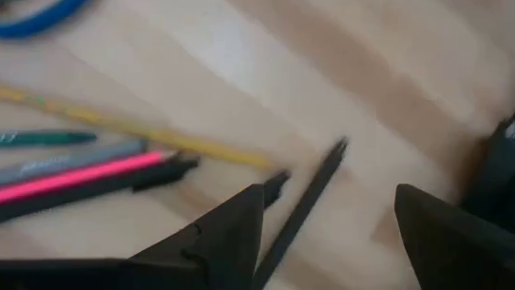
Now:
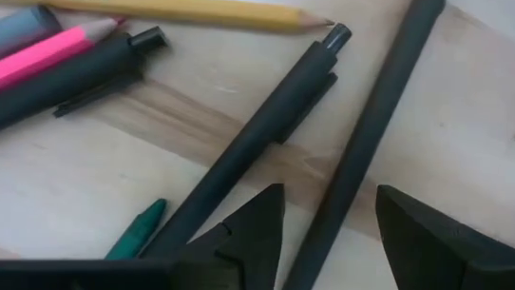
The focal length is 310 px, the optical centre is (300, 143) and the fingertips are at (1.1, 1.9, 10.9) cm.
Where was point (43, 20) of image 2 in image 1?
[142, 146]
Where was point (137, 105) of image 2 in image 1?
[176, 191]
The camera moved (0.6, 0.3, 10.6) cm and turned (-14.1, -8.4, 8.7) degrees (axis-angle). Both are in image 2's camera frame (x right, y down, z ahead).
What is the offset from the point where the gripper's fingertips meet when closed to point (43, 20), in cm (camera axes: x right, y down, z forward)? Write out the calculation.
Same point in image 1: (142, 146)
Lens distortion: small
Corrected for the turn = (142, 146) rotated by (14.1, 8.4, -8.7) degrees = (190, 91)
Disparity in x = 190 − 43 = 147 px
Pixels from centre = 190 − 300 = -110 px
Depth = (focal length × move right − pixels from centre × move ahead) / disparity = (310 × 0.6 − (-110) × 10.6) / 147 = (186 − (-1166)) / 147 = 1352 / 147 = 9.2 cm
Right of the camera = (x − centre x) × depth / focal length = (43 − 300) × 9.2 / 310 = -7.6 cm
Down from the camera = (y − centre y) × depth / focal length = (20 − 143) × 9.2 / 310 = -3.7 cm
Offset = (right, down, depth) − fingertips = (-7.6, -3.7, 9.2) − (1.1, 1.9, 10.9) = (-8.7, -5.6, -1.7) cm
Between the fingers? no
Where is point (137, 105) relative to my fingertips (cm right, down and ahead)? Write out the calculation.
Same point in image 1: (176, 191)
Lens distortion: small
Corrected for the turn = (176, 191) rotated by (14.1, 8.4, -8.7) degrees = (230, 128)
Disparity in x = 230 − 137 = 93 px
Pixels from centre = 230 − 300 = -70 px
Depth = (focal length × move right − pixels from centre × move ahead) / disparity = (310 × 0.6 − (-70) × 10.6) / 93 = (186 − (-742)) / 93 = 928 / 93 = 10.0 cm
Right of the camera = (x − centre x) × depth / focal length = (137 − 300) × 10.0 / 310 = -5.3 cm
Down from the camera = (y − centre y) × depth / focal length = (105 − 143) × 10.0 / 310 = -1.2 cm
Offset = (right, down, depth) − fingertips = (-5.3, -1.2, 10.0) − (1.1, 1.9, 10.9) = (-6.4, -3.1, -0.9) cm
Between the fingers? no
